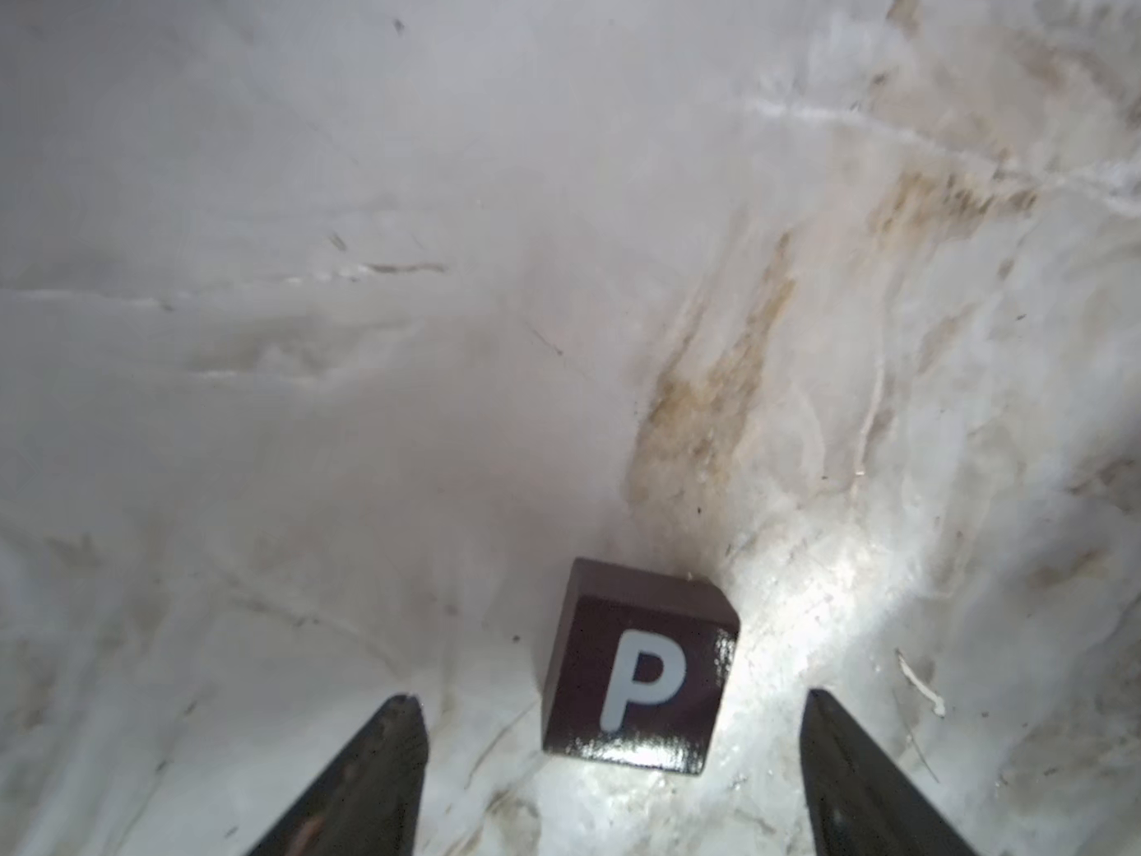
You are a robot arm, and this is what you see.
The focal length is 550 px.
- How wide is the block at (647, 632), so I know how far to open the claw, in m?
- Roughly 0.031 m.
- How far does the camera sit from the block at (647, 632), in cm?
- Roughly 9.7 cm.
